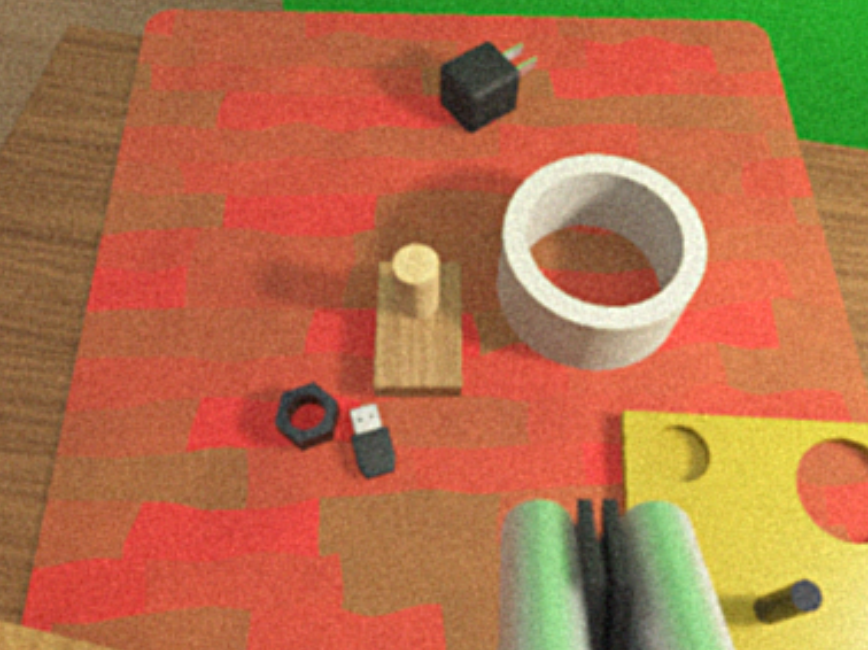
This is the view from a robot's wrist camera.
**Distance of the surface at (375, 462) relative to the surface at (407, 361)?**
~4.9cm

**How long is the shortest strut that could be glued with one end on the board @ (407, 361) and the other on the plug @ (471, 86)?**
~9.2cm

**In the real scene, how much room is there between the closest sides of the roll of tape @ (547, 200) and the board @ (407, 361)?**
~1.9cm

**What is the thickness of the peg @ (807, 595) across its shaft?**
~1.2cm

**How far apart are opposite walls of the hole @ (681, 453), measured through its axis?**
~2.8cm

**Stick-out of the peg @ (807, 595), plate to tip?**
~4.2cm

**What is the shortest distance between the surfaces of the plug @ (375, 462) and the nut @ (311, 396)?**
~0.5cm

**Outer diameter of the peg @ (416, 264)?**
~2.1cm

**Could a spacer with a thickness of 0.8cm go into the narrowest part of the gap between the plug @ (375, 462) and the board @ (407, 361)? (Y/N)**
N

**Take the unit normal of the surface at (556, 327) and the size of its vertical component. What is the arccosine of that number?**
~89 degrees

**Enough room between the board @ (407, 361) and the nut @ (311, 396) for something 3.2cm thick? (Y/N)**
N

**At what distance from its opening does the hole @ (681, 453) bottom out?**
~0.7cm

